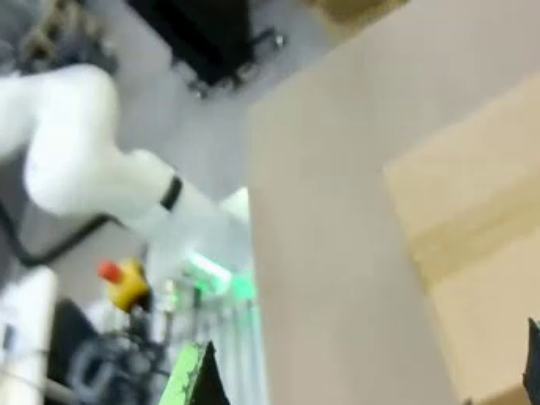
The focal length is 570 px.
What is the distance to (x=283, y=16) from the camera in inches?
116.99

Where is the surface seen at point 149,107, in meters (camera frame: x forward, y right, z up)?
(3.304, -0.713, 0.554)

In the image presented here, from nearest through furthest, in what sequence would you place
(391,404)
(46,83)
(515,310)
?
(515,310) < (391,404) < (46,83)

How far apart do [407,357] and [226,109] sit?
92.55 inches

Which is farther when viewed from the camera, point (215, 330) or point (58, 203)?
point (215, 330)

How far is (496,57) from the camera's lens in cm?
66.0

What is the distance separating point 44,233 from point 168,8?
1482mm

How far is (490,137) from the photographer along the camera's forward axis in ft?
1.514

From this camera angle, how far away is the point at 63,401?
1312 millimetres

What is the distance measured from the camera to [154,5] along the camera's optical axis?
2560mm

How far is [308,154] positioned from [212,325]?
12.02 inches

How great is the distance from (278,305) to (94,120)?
36.6 centimetres

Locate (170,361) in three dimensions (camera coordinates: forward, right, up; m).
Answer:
(0.888, -0.163, -0.252)

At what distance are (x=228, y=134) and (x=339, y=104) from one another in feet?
6.075

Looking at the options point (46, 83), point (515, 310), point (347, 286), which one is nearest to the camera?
point (515, 310)

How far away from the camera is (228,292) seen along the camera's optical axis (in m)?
0.892

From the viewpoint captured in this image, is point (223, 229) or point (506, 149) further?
point (223, 229)

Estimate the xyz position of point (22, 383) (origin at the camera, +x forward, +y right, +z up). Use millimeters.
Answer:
(950, -459, -323)

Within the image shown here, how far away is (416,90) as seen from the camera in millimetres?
714

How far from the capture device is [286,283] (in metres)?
0.663

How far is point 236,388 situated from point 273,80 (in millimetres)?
2056

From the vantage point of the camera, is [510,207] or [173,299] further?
[173,299]

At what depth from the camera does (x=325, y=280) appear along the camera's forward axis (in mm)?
630
